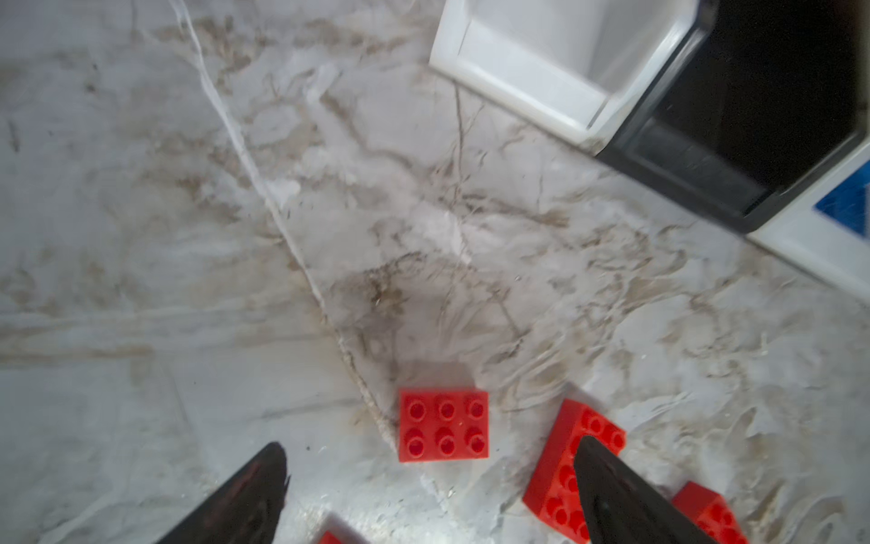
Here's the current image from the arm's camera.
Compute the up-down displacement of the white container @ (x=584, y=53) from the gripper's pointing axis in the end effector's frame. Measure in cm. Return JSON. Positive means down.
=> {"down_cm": -13.2}
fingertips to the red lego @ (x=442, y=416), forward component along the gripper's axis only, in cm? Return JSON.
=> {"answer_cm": 5.1}
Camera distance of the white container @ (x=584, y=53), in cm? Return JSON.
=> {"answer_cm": 23.4}
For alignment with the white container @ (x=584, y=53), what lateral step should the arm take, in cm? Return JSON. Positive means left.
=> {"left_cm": -12.3}
